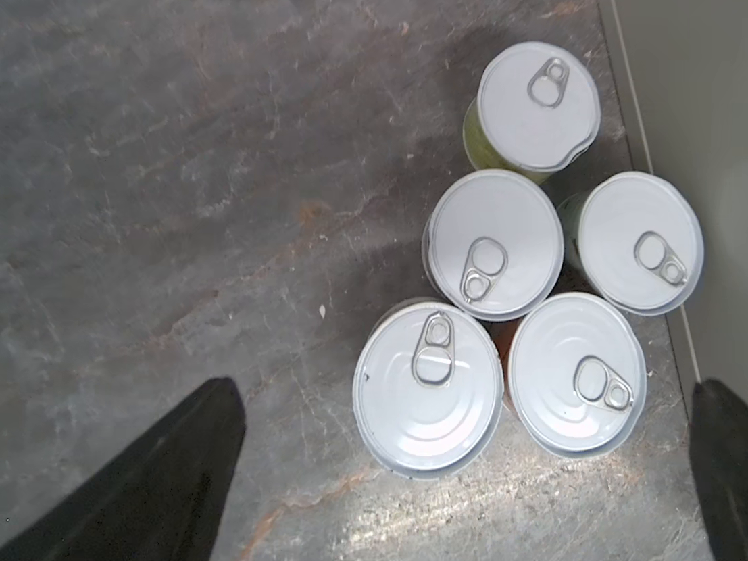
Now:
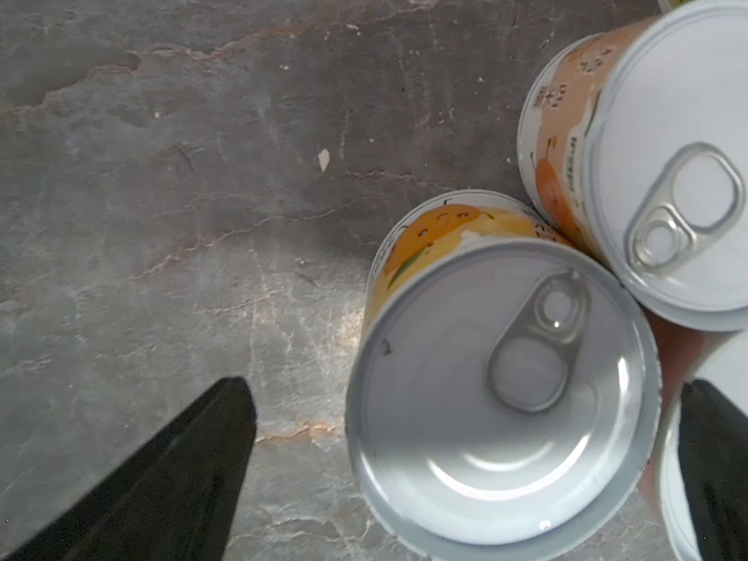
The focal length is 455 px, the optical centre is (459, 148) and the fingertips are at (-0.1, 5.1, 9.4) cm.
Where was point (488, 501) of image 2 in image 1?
[435, 440]
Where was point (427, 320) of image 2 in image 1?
[381, 357]
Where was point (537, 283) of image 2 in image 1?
[424, 321]
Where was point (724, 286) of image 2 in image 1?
[513, 297]
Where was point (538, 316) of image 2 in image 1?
[428, 335]
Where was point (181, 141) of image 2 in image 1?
[245, 327]
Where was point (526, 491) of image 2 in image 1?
[451, 429]
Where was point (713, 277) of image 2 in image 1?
[507, 294]
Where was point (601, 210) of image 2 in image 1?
[446, 280]
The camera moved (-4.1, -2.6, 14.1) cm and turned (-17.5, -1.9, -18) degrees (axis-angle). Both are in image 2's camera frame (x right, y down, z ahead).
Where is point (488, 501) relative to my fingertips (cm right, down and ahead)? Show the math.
In image 1: (435, 440)
Lens distortion: small
Corrected for the turn = (435, 440) rotated by (17.5, 1.9, 18) degrees = (394, 257)
Disparity in y = 257 − 501 = -244 px
Pixels from centre = 257 − 148 = 109 px
Depth = (focal length × move down − pixels from centre × move ahead) ÷ disparity = (455 × (-2.6) − 109 × 14.1) ÷ (-244) = (-1183 − 1536.9) ÷ (-244) = -2719.9 ÷ (-244) = 11.1 cm
Right of the camera ≈ 0.7 cm
Down from the camera ≈ 8.1 cm
From the fingertips = (right, down, depth) − fingertips = (0.7, 8.1, 11.1) − (-0.1, 5.1, 9.4) = (0.8, 3.0, 1.7) cm
Between the fingers? no
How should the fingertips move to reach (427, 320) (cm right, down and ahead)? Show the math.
In image 1: (381, 357)
Lens distortion: small, but non-square pixels can throw off triangulation
Estimated depth ≈ 10.2 cm
Right of the camera ≈ -0.7 cm
Down from the camera ≈ 3.6 cm
From the fingertips = (right, down, depth) − fingertips = (-0.7, 3.6, 10.2) − (-0.1, 5.1, 9.4) = (-0.6, -1.5, 0.8) cm
Between the fingers? maybe
